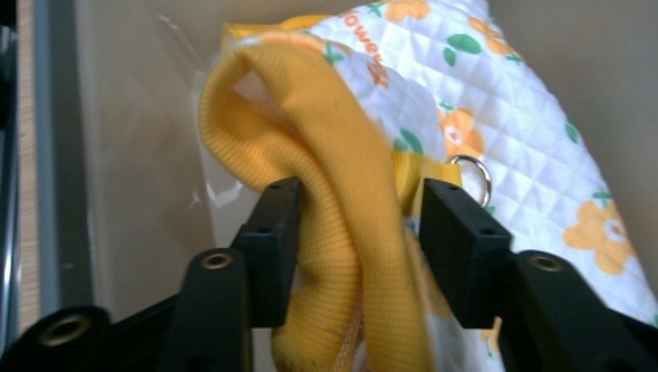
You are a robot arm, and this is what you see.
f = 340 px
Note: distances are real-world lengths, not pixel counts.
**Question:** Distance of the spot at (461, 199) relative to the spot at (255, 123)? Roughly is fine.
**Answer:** 6 centimetres

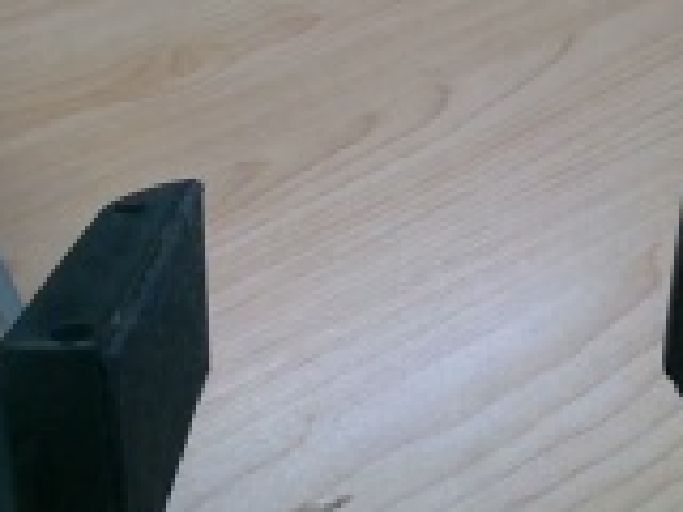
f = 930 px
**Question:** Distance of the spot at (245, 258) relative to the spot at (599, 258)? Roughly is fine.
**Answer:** 11 centimetres

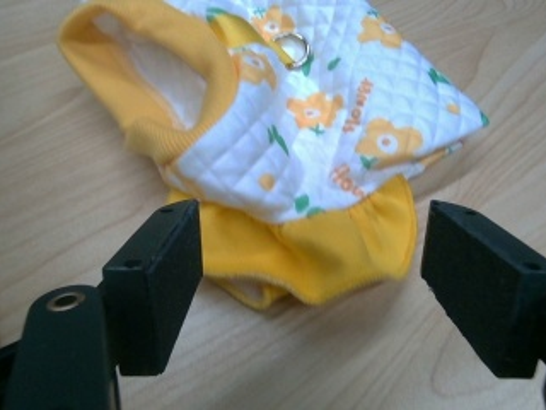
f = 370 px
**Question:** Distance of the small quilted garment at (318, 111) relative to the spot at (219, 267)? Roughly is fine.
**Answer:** 9 centimetres

